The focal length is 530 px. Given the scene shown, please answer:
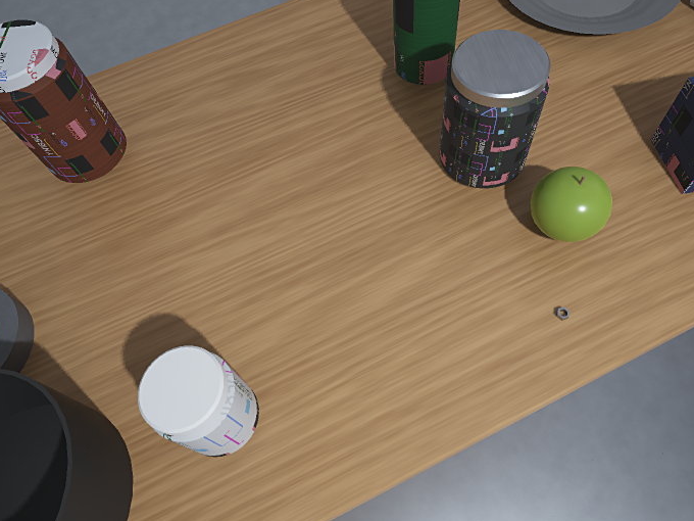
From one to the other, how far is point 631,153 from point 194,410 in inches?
18.90

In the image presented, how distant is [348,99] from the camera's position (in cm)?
60.7

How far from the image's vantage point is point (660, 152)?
1.735 feet

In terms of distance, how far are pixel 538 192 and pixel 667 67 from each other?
269 millimetres

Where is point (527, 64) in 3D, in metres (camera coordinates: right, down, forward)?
(0.149, -0.162, 0.435)

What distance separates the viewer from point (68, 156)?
541 millimetres

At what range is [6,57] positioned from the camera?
46.8 centimetres

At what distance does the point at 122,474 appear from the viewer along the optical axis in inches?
16.46

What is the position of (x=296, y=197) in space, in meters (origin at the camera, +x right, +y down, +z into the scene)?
(-0.052, -0.065, 0.549)

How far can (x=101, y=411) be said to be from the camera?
1.519ft

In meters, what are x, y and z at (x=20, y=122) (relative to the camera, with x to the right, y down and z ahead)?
(-0.303, -0.129, 0.494)

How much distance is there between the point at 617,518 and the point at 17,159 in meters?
1.33

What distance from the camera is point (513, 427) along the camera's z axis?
50.73 inches

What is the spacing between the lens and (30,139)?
20.35 inches

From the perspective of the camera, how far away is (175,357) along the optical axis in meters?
0.37
